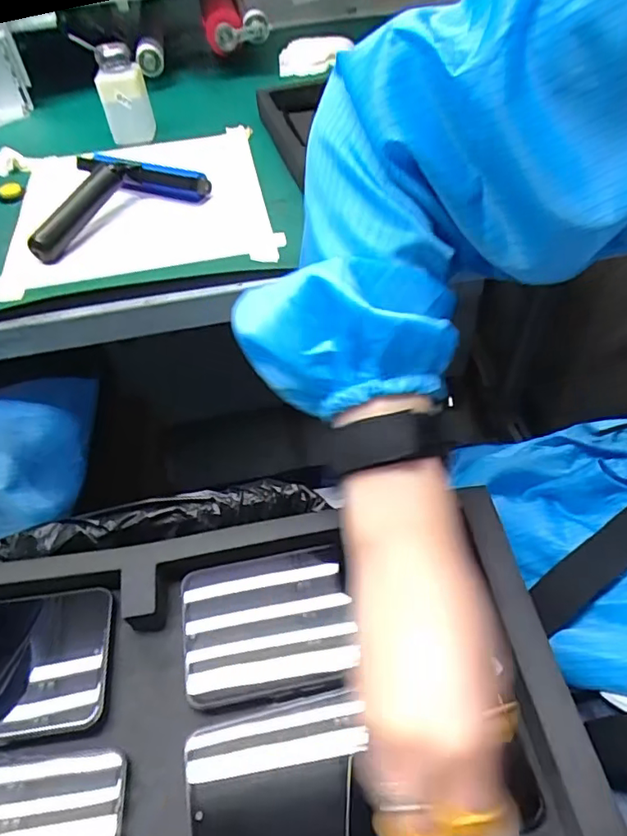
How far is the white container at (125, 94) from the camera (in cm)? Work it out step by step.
Opposite edges: (108, 43), (136, 145)
True size ~ 14.5 cm
Size in pixels = sqrt((136 - 108)**2 + (145 - 43)**2) = 106 px
Focal length ~ 550 px
Depth = focal length * true size / size in pixels = 550 * 14.5 / 106 = 75.2 cm
